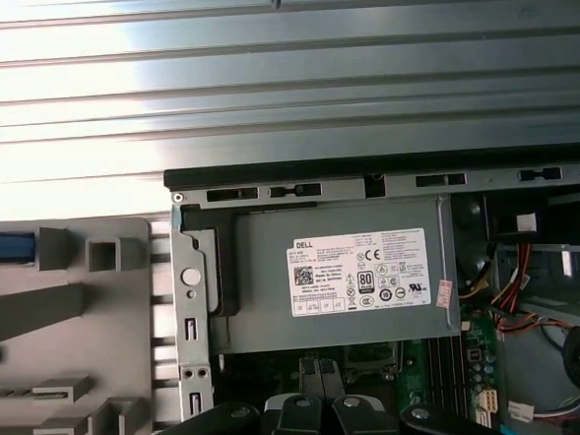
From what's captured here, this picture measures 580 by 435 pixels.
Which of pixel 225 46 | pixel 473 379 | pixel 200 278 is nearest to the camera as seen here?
pixel 200 278

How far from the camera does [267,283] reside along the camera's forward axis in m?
0.214

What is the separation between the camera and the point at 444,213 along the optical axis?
218 millimetres

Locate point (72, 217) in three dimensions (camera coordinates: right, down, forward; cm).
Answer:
(-21.0, 0.0, 37.3)

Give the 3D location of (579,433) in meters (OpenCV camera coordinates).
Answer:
(0.270, 0.202, 0.355)

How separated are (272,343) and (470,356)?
22.4cm

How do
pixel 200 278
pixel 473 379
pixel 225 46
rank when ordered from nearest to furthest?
pixel 200 278 → pixel 473 379 → pixel 225 46

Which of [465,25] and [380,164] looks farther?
[465,25]

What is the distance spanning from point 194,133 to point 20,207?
0.601ft

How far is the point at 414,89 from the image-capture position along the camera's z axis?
386 millimetres

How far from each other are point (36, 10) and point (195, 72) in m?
0.169

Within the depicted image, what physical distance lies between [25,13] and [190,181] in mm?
331

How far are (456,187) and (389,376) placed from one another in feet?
0.688

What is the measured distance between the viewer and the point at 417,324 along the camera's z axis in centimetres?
21.4

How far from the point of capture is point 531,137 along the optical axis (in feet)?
1.260

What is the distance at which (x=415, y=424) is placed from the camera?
0.317 ft

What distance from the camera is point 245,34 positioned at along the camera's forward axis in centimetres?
38.7

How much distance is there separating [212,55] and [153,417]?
35.4 cm

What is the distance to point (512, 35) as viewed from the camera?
39.1cm

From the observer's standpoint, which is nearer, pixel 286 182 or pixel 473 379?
pixel 286 182

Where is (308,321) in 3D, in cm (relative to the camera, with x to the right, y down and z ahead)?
(1.0, 5.7, 21.3)

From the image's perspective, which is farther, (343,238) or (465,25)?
(465,25)

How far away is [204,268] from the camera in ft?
0.659
